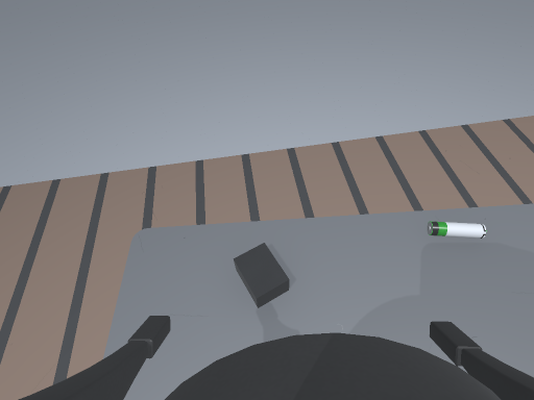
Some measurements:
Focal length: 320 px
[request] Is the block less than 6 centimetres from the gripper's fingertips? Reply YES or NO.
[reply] NO
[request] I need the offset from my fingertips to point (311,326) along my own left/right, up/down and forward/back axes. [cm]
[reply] About 2.1 centimetres right, 6.6 centimetres down and 13.5 centimetres forward.
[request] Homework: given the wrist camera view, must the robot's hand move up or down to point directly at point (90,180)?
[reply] The answer is up.
